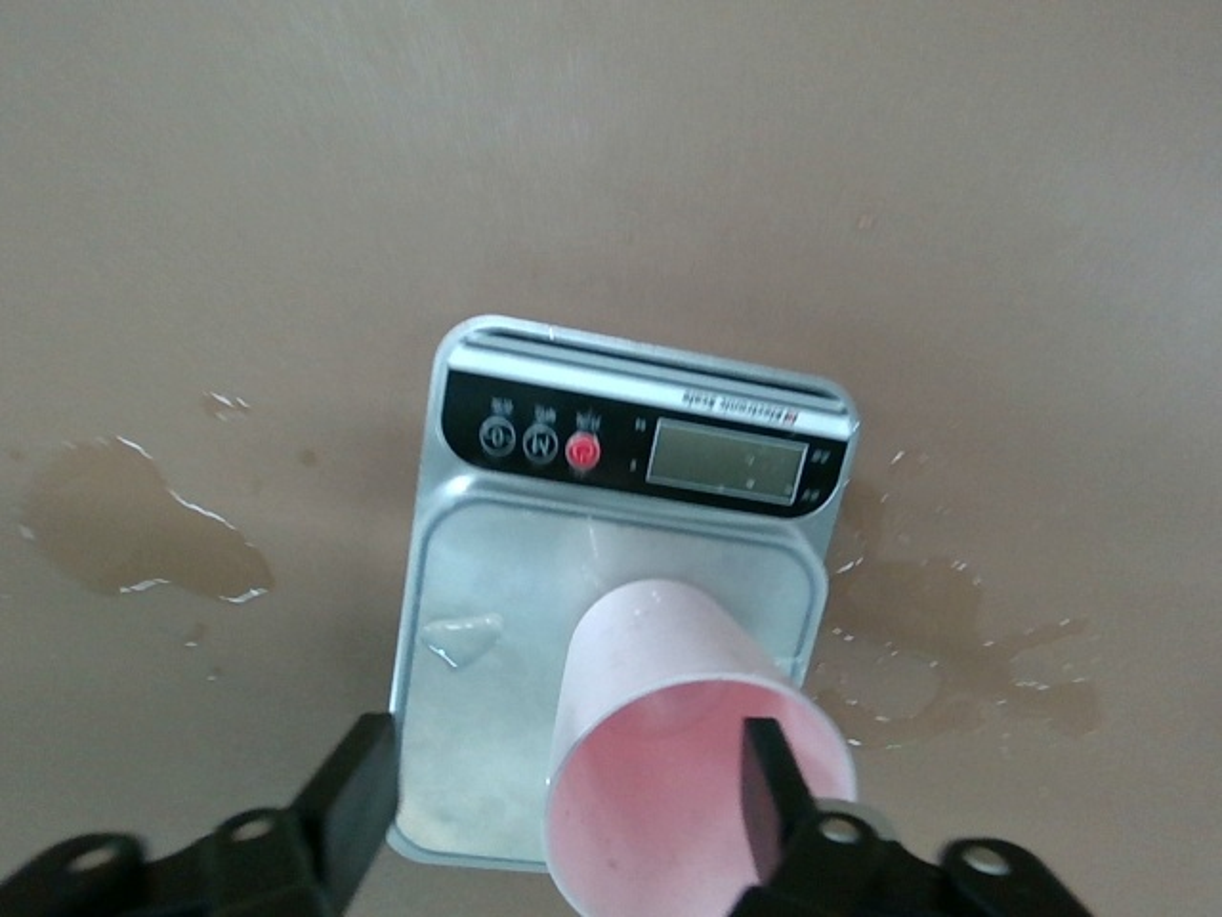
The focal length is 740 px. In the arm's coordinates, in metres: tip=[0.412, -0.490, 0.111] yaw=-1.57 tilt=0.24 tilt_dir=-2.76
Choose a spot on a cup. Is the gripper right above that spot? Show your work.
Cup: pixel (652, 671)
Going straight down, the gripper lands at: (569, 723)
Error right in the picture: about 0.020 m
Error up in the picture: about 0.008 m
Picture right, in the arm's axes = (cos(yaw), sin(yaw)) = (cos(-1.57), sin(-1.57)) = (0.001, -1.000)
Picture up, in the arm's axes = (-sin(yaw), cos(yaw)) = (1.000, 0.001)
Move = error right * picture right + error up * picture up = 0.020 * (0.001, -1.000) + 0.008 * (1.000, 0.001) = (0.008, -0.020) m
New position = tip + move = (0.412, -0.490) + (0.008, -0.020) = (0.420, -0.510) m
Length of the move = sqrt(0.008^2 + (-0.020)^2) = 0.022 m
Lined up (within 0.02 m)? 0.022 >= 0.02, so no
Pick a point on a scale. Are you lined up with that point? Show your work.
Scale: pixel (493, 660)
Going straight down, the gripper lands at: (569, 723)
Error right in the picture: about -0.025 m
Error up in the picture: about -0.032 m (measured parallel to the ground, though from here the point appears above the landing spot)
Picture right, in the arm's axes = (cos(yaw), sin(yaw)) = (cos(-1.57), sin(-1.57)) = (0.001, -1.000)
Picture up, in the arm's axes = (-sin(yaw), cos(yaw)) = (1.000, 0.001)
Move = error right * picture right + error up * picture up = -0.025 * (0.001, -1.000) + (-0.032) * (1.000, 0.001) = (-0.032, 0.025) m
New position = tip + move = (0.412, -0.490) + (-0.032, 0.025) = (0.380, -0.465) m
Length of the move = sqrt((-0.032)^2 + 0.025^2) = 0.041 m
Lined up (within 0.02 m)? 0.041 >= 0.02, so no
